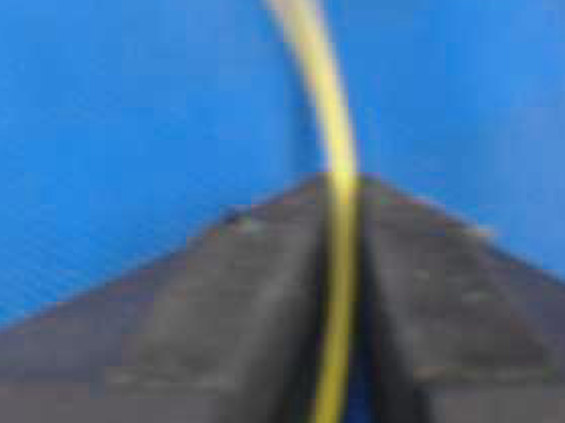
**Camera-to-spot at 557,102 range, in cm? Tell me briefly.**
It's about 14.0 cm away.

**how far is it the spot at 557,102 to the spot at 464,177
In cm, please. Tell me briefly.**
About 1.3 cm, straight-line.

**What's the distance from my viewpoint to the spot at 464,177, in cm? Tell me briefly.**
It's about 13.8 cm away.

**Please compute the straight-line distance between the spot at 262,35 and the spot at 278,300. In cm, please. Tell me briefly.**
4.3 cm

